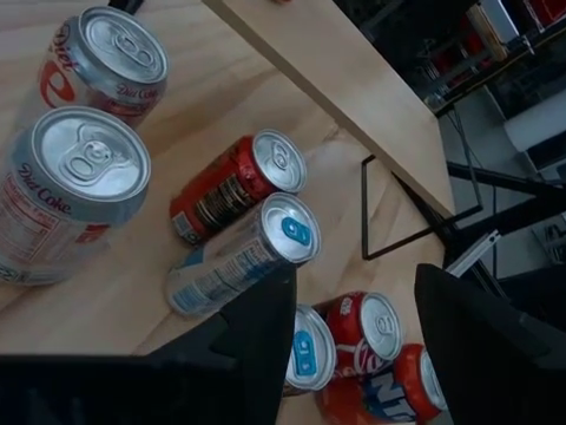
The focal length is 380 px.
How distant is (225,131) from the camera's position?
45.7 cm

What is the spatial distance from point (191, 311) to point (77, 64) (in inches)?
7.51

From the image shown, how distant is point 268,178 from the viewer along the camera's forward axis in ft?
0.924

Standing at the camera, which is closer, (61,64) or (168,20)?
(61,64)

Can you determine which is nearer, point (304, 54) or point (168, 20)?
point (304, 54)

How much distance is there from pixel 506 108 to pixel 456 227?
4.244 m

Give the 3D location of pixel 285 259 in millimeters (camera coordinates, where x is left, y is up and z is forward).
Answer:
(-3, -30, 244)

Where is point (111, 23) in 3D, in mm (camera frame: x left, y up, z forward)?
(104, 116, 244)

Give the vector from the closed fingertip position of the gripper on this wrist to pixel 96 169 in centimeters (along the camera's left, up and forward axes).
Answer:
(11.3, 4.1, 9.1)

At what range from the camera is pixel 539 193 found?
0.630 metres

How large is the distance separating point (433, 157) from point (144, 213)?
1.159 ft

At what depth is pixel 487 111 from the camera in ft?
14.032

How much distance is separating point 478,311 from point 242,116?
17.79 inches

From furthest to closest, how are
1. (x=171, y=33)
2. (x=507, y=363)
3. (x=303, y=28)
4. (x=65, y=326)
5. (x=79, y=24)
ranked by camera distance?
(x=171, y=33), (x=303, y=28), (x=65, y=326), (x=79, y=24), (x=507, y=363)

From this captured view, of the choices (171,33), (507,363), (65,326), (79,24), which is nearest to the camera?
(507,363)

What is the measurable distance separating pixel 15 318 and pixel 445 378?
0.269 metres

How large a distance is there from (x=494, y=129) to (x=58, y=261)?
4956mm

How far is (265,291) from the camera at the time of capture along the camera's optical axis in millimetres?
85

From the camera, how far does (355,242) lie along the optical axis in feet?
1.784

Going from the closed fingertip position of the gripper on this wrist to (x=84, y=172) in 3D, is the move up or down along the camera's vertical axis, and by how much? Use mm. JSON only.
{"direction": "up", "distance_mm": 39}

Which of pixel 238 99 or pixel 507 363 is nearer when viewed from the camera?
pixel 507 363

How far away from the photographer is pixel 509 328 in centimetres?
6.3

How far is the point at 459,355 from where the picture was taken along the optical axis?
0.076 meters

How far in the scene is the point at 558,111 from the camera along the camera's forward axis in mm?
3859

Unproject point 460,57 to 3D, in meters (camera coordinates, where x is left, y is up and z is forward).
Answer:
(-1.468, 1.284, 3.016)

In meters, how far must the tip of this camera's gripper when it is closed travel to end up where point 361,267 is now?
0.434

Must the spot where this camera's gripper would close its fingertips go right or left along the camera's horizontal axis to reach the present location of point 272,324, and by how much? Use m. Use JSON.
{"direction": "left", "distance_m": 0.024}
